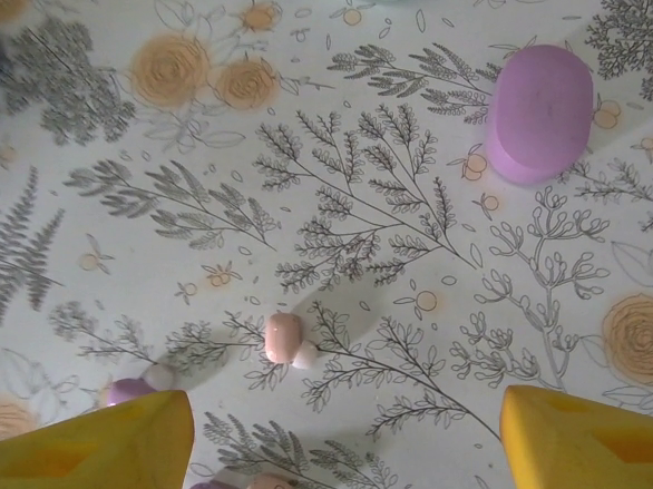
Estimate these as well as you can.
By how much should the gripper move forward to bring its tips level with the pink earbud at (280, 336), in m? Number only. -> 0.081
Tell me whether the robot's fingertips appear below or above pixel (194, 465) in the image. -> above
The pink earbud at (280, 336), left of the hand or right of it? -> left
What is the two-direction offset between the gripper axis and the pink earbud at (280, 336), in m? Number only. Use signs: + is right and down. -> [-0.027, 0.041]
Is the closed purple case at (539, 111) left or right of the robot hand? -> right
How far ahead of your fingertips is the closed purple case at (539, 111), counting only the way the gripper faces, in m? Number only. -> 0.118
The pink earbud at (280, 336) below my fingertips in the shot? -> no
